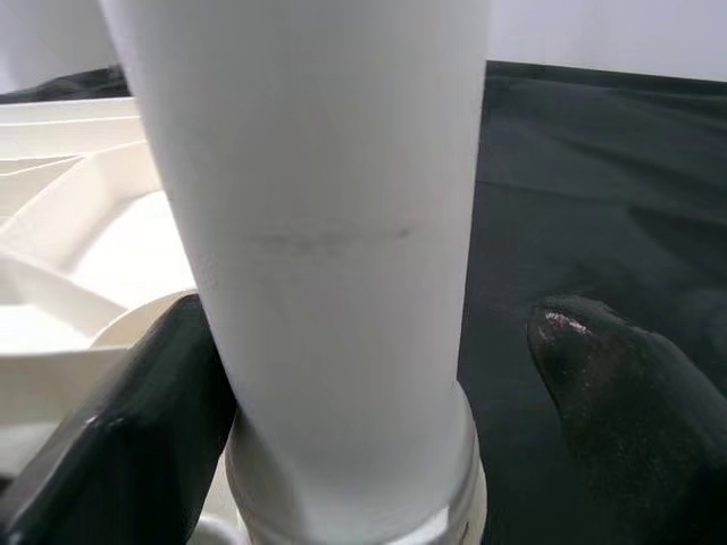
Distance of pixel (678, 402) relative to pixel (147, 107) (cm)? 8 cm
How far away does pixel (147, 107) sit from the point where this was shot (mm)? 53 mm
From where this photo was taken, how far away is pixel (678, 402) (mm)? 61 mm
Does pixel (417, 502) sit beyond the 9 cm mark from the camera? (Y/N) N
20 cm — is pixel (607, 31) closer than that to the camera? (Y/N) N
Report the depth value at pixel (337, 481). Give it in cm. 7 cm
